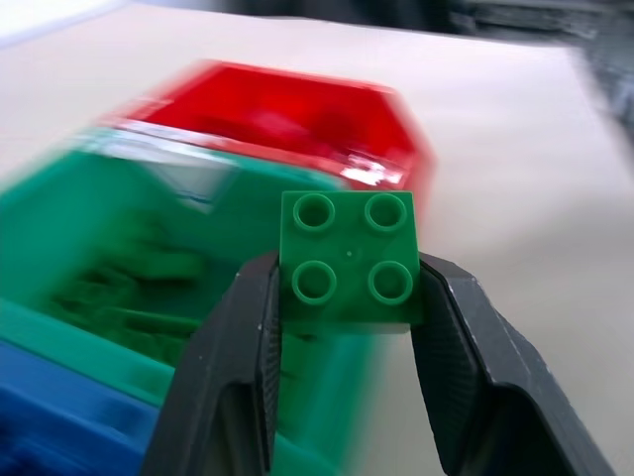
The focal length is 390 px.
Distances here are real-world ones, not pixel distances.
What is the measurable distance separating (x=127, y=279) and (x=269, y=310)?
0.540 ft

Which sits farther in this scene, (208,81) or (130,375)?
(208,81)

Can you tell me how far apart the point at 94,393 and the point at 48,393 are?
0.048 ft

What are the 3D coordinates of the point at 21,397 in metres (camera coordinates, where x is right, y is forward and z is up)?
(-0.087, 0.113, -0.047)

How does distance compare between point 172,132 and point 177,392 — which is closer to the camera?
point 177,392

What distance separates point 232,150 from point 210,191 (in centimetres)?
2.5

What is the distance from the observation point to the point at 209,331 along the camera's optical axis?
0.066m

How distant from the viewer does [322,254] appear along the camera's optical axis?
3.65 inches

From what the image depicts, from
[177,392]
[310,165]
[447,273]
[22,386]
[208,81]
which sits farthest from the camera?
[208,81]

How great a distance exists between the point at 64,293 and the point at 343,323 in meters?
0.164

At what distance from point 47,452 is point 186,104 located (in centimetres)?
21.6

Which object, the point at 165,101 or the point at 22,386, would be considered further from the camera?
the point at 165,101

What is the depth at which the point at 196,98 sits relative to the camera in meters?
0.276

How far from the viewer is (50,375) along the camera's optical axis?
117 mm

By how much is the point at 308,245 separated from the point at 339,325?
0.79 inches

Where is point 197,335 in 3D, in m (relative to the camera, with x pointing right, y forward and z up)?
(-0.020, 0.066, -0.016)

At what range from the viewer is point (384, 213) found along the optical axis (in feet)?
0.317

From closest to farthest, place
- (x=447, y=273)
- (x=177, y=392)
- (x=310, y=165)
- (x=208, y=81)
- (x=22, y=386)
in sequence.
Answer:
(x=177, y=392)
(x=447, y=273)
(x=22, y=386)
(x=310, y=165)
(x=208, y=81)

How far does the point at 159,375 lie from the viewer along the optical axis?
0.113 meters

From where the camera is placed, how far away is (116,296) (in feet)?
0.659

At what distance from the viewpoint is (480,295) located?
0.243 feet

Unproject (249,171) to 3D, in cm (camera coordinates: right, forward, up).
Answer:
(-3.4, 19.4, 3.4)

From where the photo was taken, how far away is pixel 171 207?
0.720 feet
